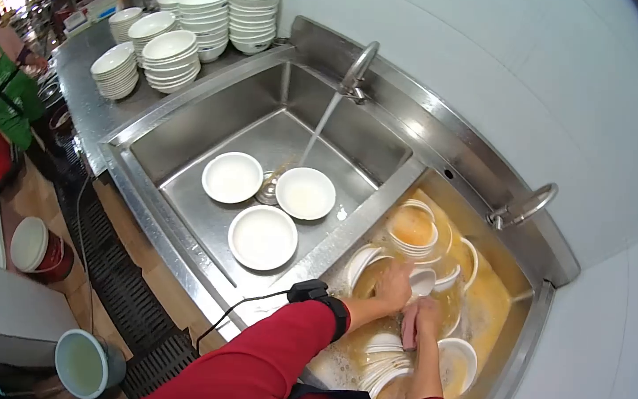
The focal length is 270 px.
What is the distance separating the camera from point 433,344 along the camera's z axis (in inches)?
17.62

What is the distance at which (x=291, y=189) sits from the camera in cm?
77.4

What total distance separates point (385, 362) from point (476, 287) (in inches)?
13.99

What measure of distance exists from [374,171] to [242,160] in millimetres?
429

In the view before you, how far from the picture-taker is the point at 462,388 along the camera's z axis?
51.3 centimetres

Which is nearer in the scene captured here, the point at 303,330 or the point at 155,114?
the point at 303,330

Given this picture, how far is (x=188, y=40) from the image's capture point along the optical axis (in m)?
0.665

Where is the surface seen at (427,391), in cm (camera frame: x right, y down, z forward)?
(20.9, 33.1, 36.9)

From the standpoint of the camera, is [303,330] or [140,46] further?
[140,46]

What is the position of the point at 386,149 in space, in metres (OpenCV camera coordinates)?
(0.211, -0.155, 0.814)

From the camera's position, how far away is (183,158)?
2.602 ft

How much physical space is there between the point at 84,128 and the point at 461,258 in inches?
50.63

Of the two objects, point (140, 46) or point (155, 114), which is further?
point (140, 46)

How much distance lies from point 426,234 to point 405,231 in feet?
0.211

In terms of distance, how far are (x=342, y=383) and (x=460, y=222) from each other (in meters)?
0.564

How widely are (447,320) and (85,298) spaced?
5.576 feet

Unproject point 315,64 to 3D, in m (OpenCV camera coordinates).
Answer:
(0.001, -0.489, 0.903)

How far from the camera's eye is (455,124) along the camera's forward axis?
65.9 centimetres

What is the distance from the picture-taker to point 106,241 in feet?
3.959

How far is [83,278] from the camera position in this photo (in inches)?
41.83

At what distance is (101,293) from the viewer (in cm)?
106.6

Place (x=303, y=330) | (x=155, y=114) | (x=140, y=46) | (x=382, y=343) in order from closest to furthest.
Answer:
1. (x=303, y=330)
2. (x=382, y=343)
3. (x=155, y=114)
4. (x=140, y=46)

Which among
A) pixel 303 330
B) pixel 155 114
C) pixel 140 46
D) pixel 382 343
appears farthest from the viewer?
pixel 140 46
